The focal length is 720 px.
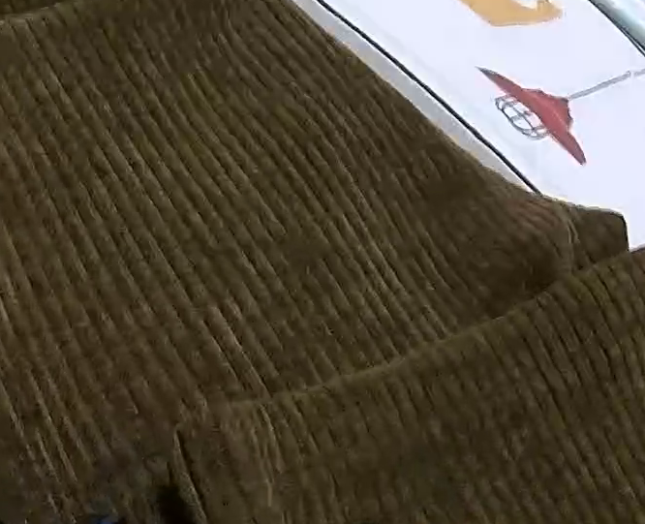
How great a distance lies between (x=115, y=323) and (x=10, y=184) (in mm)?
58

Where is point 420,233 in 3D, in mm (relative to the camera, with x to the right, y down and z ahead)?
(35, -10, 258)

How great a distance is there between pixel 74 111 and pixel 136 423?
0.372ft

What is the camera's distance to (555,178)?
36.5 cm

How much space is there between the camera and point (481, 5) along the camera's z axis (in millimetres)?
484

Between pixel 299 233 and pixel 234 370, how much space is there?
0.06 metres

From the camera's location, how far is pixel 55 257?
19.6 cm

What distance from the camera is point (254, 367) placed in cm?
19.8

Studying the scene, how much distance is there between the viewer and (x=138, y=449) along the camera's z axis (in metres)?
0.17

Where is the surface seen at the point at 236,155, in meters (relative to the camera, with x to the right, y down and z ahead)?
(-0.029, -0.037, 0.247)

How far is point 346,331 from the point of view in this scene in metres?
0.22

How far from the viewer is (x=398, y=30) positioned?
40.4 centimetres

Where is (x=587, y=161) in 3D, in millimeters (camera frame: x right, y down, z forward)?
(152, -60, 394)

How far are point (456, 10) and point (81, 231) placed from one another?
34.0 centimetres

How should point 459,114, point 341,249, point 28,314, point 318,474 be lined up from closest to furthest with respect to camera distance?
point 318,474 → point 28,314 → point 341,249 → point 459,114

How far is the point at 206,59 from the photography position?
0.876ft

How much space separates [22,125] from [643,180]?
1.149 ft

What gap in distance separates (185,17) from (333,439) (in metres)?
0.19

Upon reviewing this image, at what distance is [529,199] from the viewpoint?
284mm

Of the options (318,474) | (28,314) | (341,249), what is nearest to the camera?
(318,474)

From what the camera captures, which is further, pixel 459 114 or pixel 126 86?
pixel 459 114

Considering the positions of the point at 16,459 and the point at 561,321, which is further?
the point at 561,321

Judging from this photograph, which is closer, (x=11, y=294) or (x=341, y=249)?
(x=11, y=294)
